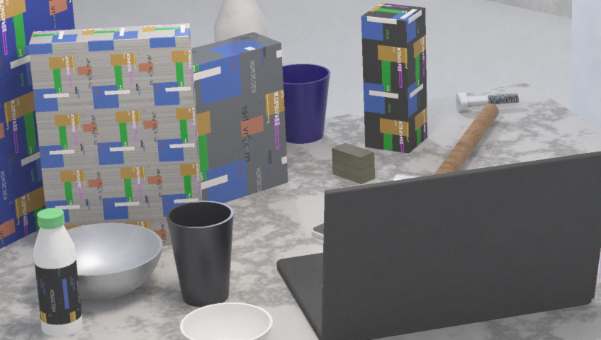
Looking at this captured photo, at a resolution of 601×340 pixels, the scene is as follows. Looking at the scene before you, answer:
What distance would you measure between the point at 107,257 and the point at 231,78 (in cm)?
30.4

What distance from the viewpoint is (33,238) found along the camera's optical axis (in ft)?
7.557

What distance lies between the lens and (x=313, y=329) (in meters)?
2.024

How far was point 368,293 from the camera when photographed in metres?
1.963

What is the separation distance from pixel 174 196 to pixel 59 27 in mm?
270

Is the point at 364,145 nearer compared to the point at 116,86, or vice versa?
the point at 116,86

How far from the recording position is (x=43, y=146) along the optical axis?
7.240 feet

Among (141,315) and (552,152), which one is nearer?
(141,315)

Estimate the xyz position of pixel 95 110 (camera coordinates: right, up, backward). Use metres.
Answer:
(-0.255, 0.074, -2.192)

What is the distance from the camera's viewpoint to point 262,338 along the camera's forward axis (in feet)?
6.400

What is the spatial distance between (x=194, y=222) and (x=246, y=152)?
28.1cm

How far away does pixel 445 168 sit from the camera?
2.399 meters

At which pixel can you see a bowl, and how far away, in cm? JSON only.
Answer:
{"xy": [113, 256], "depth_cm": 220.0}

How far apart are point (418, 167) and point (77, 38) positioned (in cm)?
55.7

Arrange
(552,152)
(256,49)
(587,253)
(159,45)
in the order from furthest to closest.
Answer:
(552,152), (256,49), (159,45), (587,253)

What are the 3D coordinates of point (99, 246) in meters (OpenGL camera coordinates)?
(-0.251, -0.095, -2.204)

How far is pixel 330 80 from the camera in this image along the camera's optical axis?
532.9 cm

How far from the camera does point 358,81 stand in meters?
5.306

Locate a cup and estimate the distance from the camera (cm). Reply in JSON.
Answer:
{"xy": [305, 101], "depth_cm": 254.2}
